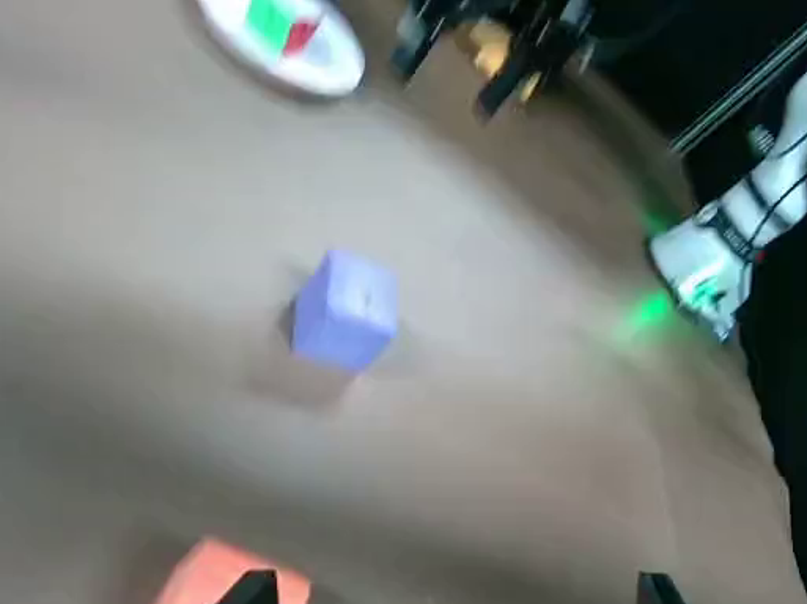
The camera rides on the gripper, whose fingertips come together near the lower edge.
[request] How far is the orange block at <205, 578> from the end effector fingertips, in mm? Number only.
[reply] 201
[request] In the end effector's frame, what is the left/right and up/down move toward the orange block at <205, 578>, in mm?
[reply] 136 left / 63 down
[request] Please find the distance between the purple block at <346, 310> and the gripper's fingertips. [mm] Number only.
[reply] 326
